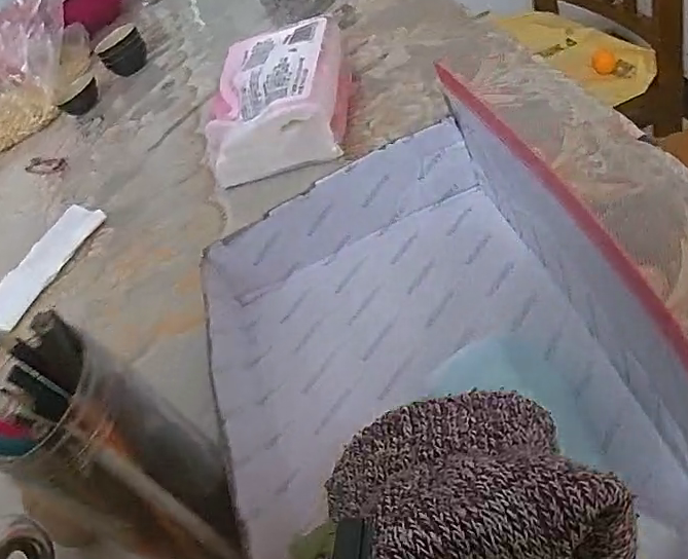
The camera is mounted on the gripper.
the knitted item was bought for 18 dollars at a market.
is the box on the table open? yes, it's open
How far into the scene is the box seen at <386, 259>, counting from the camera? approximately 14.2 inches
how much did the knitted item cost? the knitted item cost 18 dollars.
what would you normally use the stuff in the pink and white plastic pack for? it looks like a pack of tissues, which are used for wiping hands, faces or spills.
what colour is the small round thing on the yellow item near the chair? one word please orange
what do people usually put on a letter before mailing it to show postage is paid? a stamp
